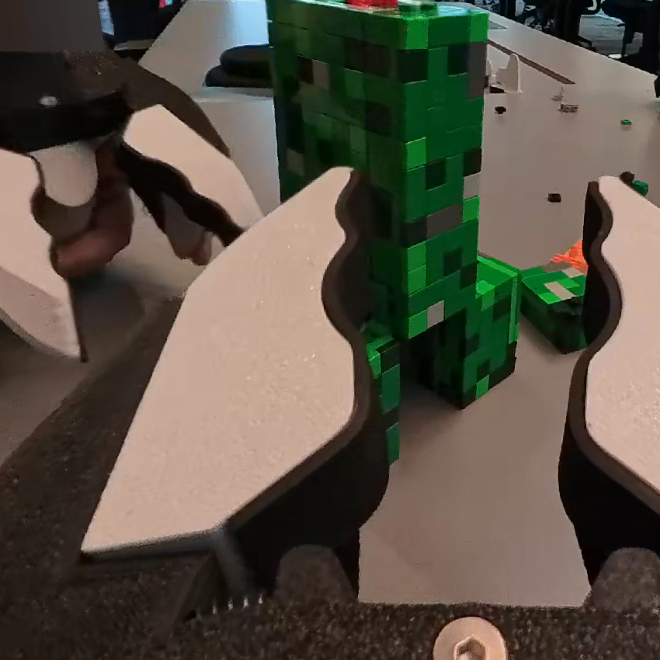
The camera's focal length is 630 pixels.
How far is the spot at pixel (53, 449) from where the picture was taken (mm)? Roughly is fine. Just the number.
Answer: 82
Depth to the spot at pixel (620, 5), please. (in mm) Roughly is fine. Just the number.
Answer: 3243
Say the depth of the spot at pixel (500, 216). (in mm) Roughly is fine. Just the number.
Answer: 380
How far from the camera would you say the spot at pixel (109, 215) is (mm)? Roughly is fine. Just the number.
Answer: 322
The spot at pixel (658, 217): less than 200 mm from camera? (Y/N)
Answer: Y
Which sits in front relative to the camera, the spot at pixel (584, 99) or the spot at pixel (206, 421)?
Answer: spot at pixel (206, 421)
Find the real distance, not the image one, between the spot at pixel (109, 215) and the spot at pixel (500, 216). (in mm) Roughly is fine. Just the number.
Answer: 216
